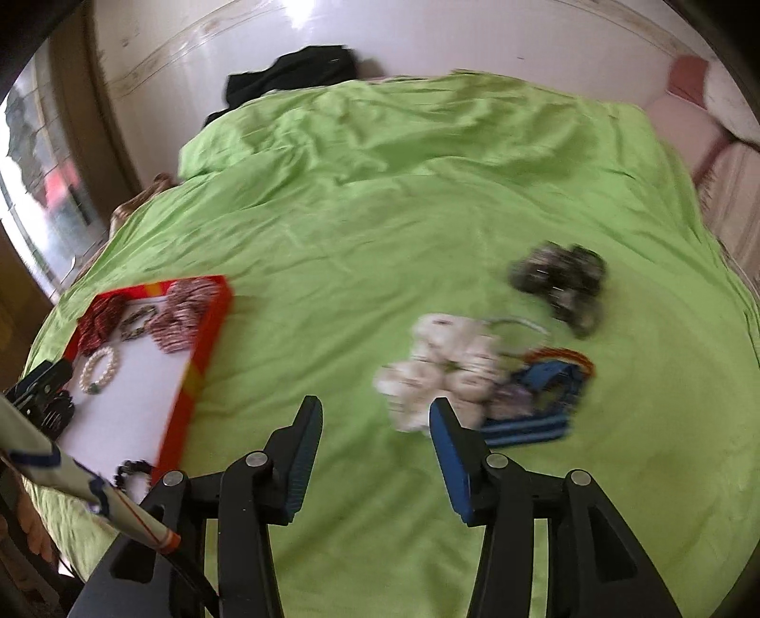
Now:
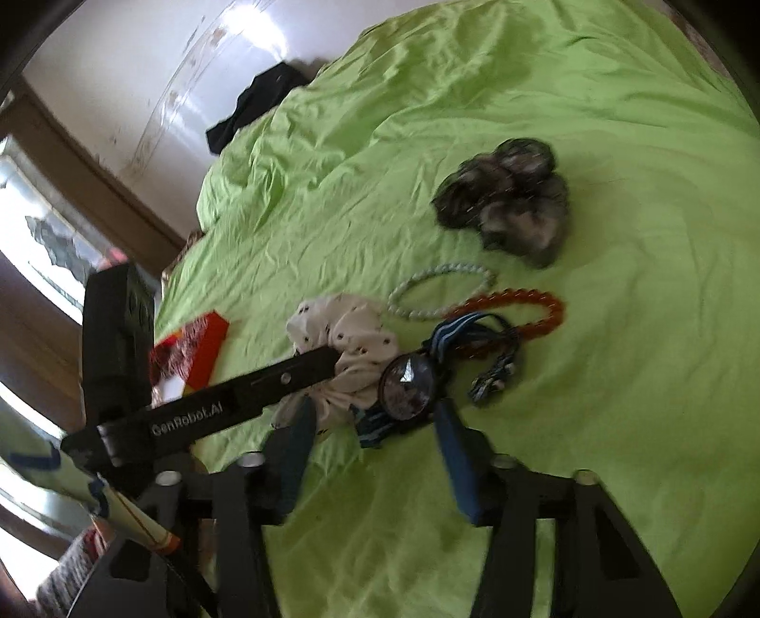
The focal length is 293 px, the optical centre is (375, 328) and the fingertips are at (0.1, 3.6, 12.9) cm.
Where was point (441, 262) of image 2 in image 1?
[511, 313]
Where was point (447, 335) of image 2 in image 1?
[551, 373]
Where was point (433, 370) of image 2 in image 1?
[532, 395]
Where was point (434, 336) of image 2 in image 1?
[530, 371]
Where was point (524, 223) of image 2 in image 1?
[583, 309]
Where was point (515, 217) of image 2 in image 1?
[581, 304]
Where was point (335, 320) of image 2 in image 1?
[470, 341]
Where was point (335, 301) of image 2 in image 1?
[467, 324]
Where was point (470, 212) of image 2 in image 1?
[552, 289]
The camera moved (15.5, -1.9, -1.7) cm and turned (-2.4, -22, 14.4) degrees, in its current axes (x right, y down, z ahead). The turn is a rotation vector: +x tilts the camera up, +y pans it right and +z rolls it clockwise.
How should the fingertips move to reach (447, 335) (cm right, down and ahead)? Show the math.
In image 1: (551, 373)
Lens distortion: too large to triangulate
Depth ~ 14.4 cm
Right of the camera = (x - centre x) * depth / focal length = (447 - 375) * 14.4 / 293 = 3.5 cm
Down from the camera = (y - centre y) * depth / focal length = (335 - 328) * 14.4 / 293 = 0.3 cm
Offset = (right, down, depth) - fingertips = (3.5, 0.3, 14.4) - (0.1, 3.6, 12.9) = (3.4, -3.3, 1.5) cm
Between the fingers? no
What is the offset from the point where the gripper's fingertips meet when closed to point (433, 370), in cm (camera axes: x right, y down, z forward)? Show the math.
In image 1: (532, 395)
Lens distortion: too large to triangulate
Depth ~ 14.9 cm
Right of the camera = (x - centre x) * depth / focal length = (433 - 375) * 14.9 / 293 = 2.9 cm
Down from the camera = (y - centre y) * depth / focal length = (370 - 328) * 14.9 / 293 = 2.1 cm
Offset = (right, down, depth) - fingertips = (2.9, 2.1, 14.9) - (0.1, 3.6, 12.9) = (2.8, -1.5, 2.0) cm
Between the fingers? no
